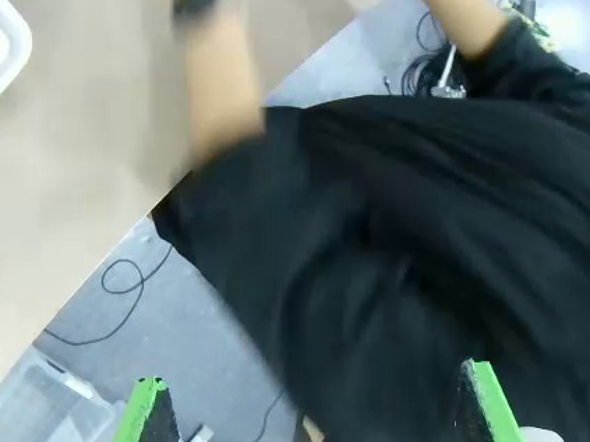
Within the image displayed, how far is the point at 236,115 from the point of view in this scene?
454mm

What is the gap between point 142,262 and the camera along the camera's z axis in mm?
1560

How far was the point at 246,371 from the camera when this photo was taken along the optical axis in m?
1.988

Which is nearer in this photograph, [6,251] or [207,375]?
[6,251]

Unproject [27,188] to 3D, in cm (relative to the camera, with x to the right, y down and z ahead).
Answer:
(-27.2, -3.7, 46.9)

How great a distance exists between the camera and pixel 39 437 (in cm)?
142.7

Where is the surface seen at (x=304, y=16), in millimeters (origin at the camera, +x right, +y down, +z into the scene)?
(11, -262, 617)

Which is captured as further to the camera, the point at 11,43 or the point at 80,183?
the point at 80,183

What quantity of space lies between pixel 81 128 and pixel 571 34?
2.582 metres

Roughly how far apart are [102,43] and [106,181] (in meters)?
0.147

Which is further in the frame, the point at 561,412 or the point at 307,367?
the point at 307,367

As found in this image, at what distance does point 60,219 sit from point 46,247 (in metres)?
0.034

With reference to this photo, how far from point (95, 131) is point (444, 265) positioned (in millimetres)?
368

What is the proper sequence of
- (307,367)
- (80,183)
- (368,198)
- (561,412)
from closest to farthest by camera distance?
(561,412) → (307,367) → (368,198) → (80,183)

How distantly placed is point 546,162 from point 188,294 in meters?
1.442

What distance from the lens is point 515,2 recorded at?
2.021 meters

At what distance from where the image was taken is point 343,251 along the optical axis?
0.435 meters

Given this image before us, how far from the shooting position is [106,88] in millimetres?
494

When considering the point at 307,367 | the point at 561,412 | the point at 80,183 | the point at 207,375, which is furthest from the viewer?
the point at 207,375

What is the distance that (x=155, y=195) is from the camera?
22.29 inches

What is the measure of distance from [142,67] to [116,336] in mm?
1262

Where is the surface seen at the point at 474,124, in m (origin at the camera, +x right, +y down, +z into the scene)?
(0.179, -0.099, 0.484)

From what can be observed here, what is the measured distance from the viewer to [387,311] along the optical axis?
0.403 metres
